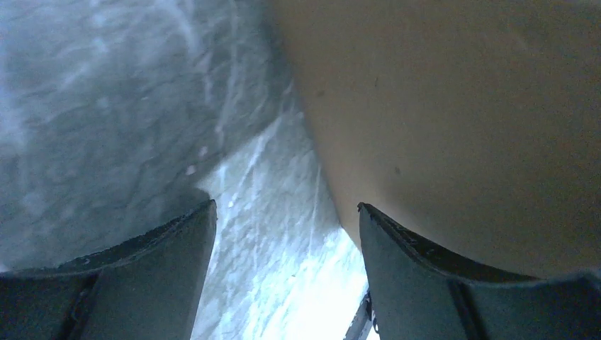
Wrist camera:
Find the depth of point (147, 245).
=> approximately 9.0 centimetres
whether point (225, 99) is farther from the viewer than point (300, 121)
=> no
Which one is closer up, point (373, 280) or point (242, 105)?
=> point (373, 280)
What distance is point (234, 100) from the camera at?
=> approximately 15.2 centimetres
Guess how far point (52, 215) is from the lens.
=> approximately 9.6 centimetres
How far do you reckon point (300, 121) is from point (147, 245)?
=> approximately 14.0 centimetres
